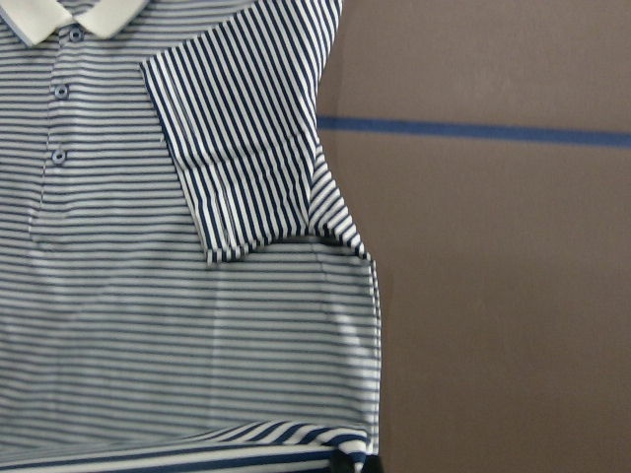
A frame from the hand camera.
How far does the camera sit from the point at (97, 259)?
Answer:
Maybe 32.7 centimeters.
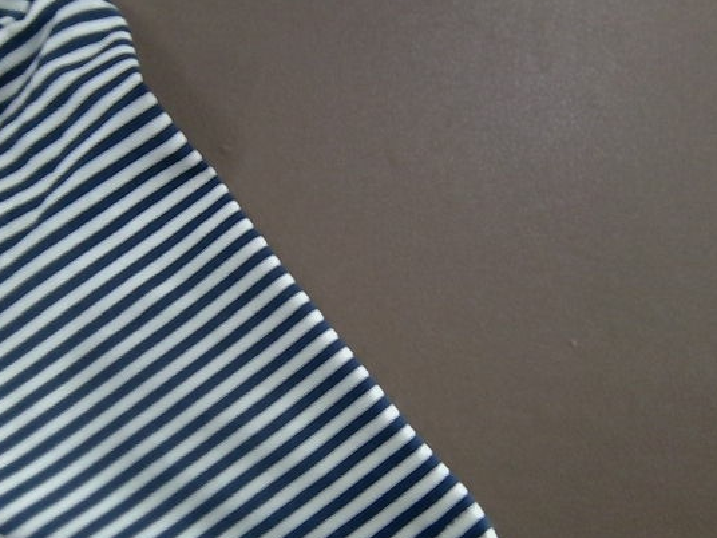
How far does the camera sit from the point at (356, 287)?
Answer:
Maybe 16.6 centimeters.
